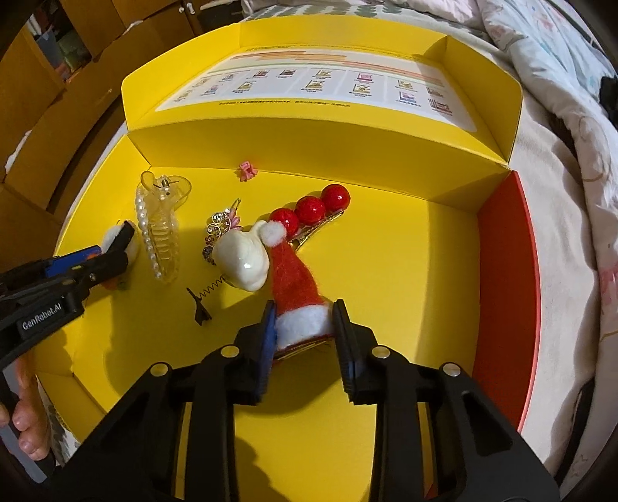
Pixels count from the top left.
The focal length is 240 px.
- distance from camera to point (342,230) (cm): 15
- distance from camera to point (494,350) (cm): 9
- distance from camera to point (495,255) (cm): 11
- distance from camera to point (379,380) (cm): 7
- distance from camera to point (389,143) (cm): 13
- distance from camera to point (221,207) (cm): 17
